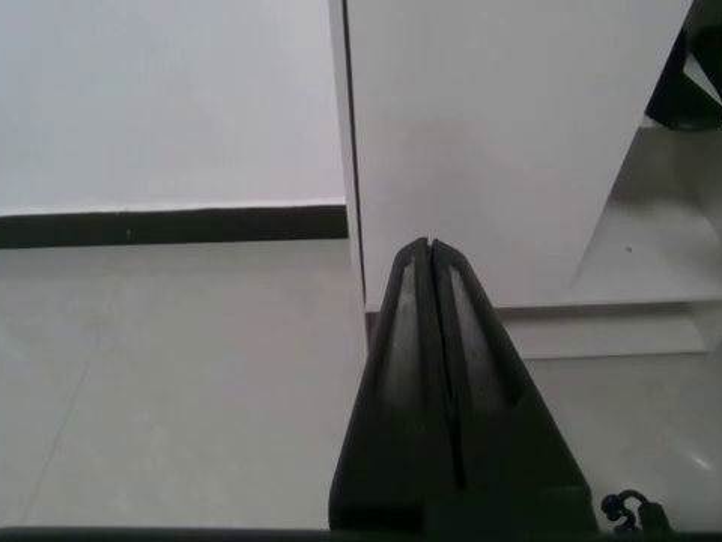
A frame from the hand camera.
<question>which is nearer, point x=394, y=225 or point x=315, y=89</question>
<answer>point x=394, y=225</answer>
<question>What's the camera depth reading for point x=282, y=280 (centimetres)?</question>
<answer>59.3</answer>
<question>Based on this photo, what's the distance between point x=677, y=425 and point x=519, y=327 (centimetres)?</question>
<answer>18.1</answer>
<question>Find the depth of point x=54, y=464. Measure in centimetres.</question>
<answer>47.7</answer>
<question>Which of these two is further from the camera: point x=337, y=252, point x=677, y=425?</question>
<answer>point x=337, y=252</answer>
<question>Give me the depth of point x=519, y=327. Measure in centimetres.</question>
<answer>51.5</answer>
